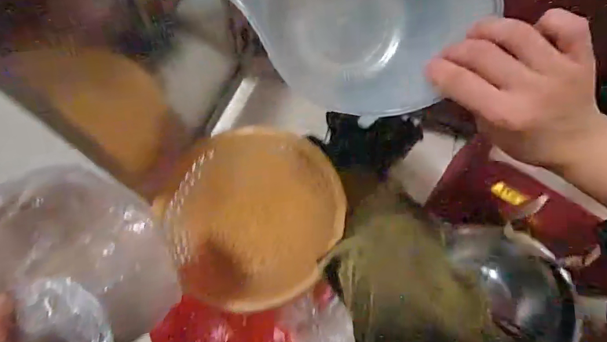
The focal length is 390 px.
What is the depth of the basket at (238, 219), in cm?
71.9
